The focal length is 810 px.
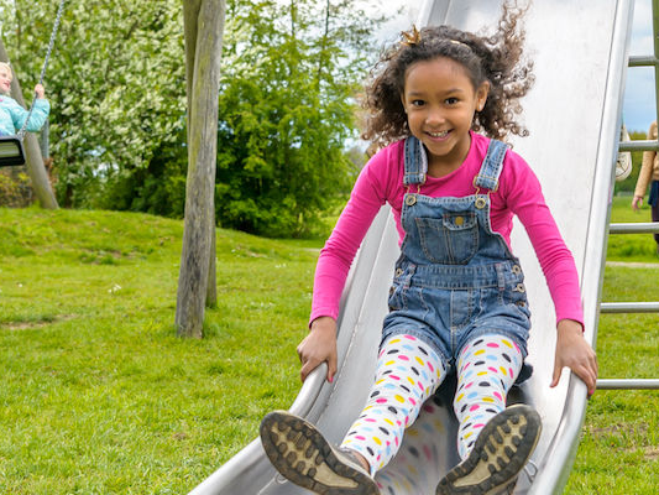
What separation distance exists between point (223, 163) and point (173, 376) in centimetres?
1323

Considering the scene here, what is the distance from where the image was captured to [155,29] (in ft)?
54.7

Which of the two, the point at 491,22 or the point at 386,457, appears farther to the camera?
the point at 491,22

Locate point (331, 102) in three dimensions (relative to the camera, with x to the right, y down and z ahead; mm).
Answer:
(56, -3365, 18801)

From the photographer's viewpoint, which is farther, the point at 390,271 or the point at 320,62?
the point at 320,62

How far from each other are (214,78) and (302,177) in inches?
526

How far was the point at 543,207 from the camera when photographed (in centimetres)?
221

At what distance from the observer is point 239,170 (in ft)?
59.7

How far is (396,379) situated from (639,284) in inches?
283

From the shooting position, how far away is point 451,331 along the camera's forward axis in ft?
7.21

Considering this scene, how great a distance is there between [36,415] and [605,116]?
2.95 meters

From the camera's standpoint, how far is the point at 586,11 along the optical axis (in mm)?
3777

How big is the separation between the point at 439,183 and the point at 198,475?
60.4 inches

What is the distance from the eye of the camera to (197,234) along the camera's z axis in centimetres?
548

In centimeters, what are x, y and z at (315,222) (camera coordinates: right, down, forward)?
(-32, -60, 1909)

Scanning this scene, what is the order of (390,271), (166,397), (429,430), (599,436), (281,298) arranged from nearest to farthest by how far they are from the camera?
(429,430) < (390,271) < (599,436) < (166,397) < (281,298)

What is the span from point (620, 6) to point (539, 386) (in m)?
1.90

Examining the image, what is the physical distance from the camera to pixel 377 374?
210 cm

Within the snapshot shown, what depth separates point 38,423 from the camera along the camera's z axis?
381 cm

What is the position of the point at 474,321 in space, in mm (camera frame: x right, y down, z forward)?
(388, 197, 2184)

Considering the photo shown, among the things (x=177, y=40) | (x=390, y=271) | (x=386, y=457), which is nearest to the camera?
(x=386, y=457)

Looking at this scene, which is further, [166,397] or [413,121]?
[166,397]

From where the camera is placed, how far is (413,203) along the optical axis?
7.47 ft
